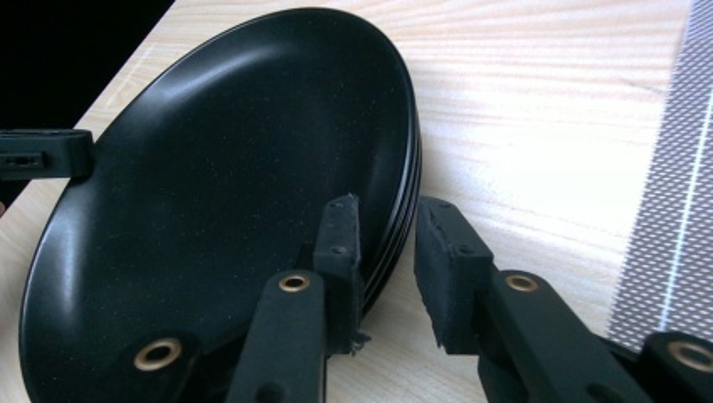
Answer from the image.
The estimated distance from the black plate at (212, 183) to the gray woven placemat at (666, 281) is 20.7 centimeters.
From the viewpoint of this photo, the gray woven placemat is 11.6 centimeters away.
